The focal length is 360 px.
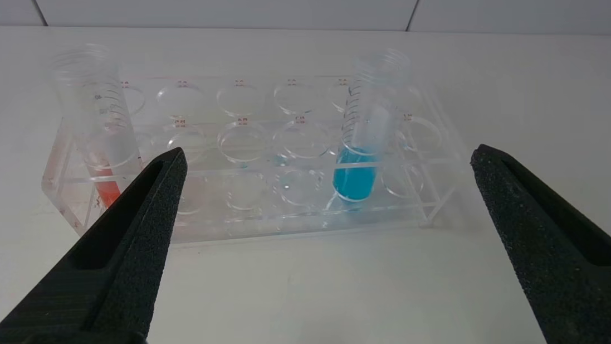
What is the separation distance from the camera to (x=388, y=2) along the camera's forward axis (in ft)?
1.350

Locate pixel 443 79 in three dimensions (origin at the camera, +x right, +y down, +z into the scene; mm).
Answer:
(153, -102, 398)

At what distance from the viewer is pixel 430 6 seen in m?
0.425

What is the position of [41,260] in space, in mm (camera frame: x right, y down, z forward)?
(-173, 58, 231)

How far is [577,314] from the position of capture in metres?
0.073

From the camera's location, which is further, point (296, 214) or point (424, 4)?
point (424, 4)

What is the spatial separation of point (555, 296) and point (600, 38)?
0.594 meters

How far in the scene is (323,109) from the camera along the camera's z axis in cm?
34.4

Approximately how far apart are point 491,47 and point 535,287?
17.53 inches

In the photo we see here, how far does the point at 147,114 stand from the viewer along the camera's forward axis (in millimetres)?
313

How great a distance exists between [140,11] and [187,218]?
248mm

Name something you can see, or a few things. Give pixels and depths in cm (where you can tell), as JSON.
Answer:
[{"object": "clear rack", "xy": [250, 217]}, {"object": "red-tipped tube", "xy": [104, 151], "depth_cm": 18.5}]

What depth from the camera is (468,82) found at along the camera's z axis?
399 mm

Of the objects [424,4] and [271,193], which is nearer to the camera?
[271,193]

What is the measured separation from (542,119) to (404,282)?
0.258 metres

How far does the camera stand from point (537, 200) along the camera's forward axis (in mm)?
92

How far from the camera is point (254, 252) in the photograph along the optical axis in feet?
0.824

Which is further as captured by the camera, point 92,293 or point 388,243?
point 388,243
